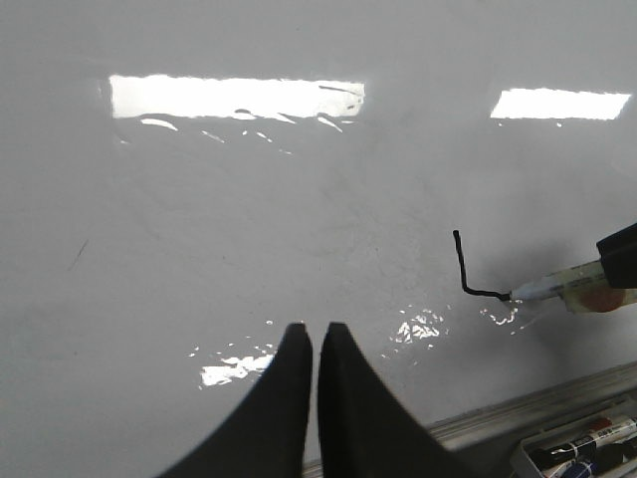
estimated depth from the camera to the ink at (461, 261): 13.0 inches
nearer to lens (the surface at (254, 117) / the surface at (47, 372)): the surface at (47, 372)
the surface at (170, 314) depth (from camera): 9.7 inches
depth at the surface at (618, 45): 17.7 inches
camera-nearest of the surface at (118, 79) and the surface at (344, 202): the surface at (118, 79)
